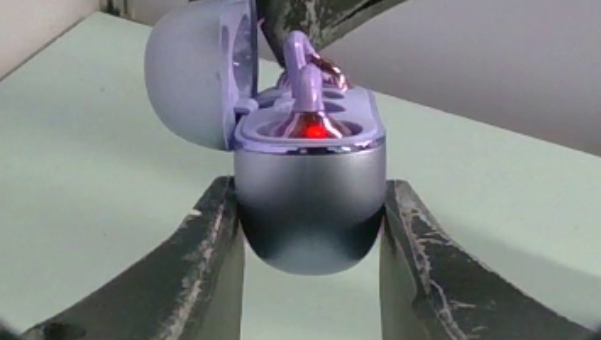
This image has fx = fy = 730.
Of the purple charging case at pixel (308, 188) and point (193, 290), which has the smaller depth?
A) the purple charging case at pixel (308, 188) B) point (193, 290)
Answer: B
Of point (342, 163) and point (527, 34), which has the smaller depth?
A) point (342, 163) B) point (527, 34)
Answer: A
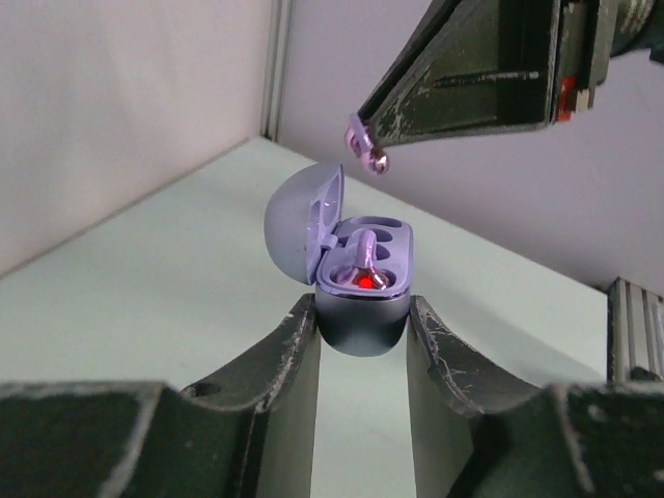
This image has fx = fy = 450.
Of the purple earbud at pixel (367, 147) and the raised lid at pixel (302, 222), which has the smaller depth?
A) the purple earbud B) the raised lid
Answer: B
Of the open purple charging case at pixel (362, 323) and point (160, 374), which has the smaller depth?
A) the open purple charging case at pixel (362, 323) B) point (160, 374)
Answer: A
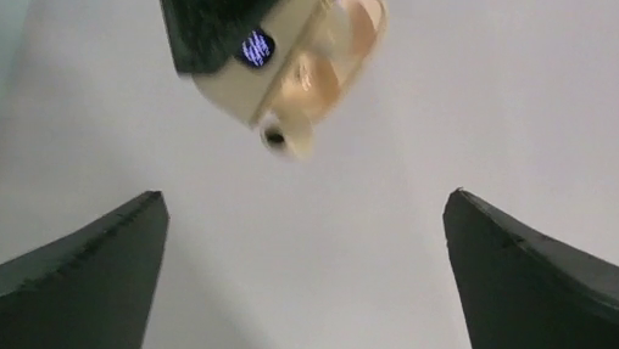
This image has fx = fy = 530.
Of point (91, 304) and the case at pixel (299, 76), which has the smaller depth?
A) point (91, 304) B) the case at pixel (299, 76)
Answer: A
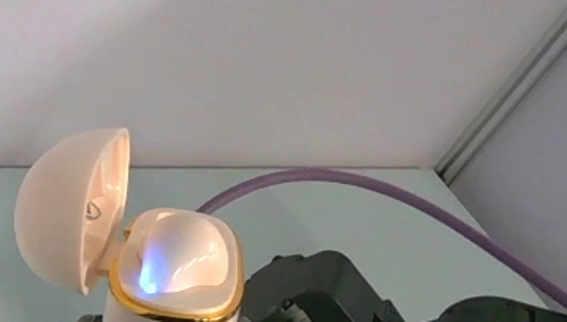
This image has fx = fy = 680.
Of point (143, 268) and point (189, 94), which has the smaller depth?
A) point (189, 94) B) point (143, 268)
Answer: B
